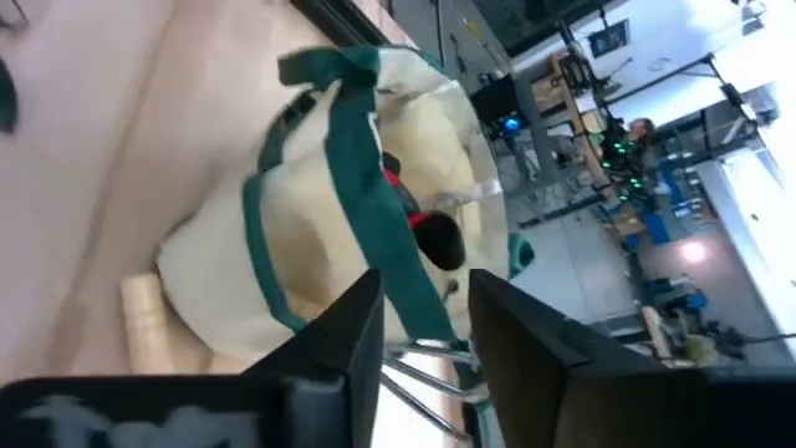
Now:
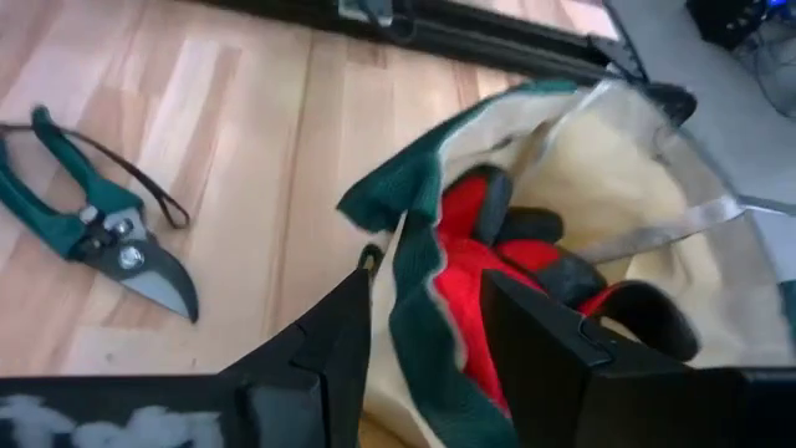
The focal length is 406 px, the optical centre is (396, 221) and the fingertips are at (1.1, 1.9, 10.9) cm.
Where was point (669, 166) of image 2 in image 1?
[470, 155]
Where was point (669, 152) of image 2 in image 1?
[473, 146]
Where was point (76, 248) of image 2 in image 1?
out of view
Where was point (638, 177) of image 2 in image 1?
[450, 158]
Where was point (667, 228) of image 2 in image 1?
[458, 194]
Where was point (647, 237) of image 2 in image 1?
[445, 199]
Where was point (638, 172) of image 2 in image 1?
[451, 155]
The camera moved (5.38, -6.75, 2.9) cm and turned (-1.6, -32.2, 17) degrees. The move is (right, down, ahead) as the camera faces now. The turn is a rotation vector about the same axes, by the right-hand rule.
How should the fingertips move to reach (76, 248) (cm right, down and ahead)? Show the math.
Same point in image 1: out of view, so can't triangulate
Depth by eye ≈ 21.8 cm
Right of the camera ≈ -17.4 cm
Down from the camera ≈ 1.5 cm
From the fingertips = (right, down, depth) − fingertips = (-17.4, 1.5, 21.8) − (1.1, 1.9, 10.9) = (-18.5, -0.4, 10.9) cm
Between the fingers? no
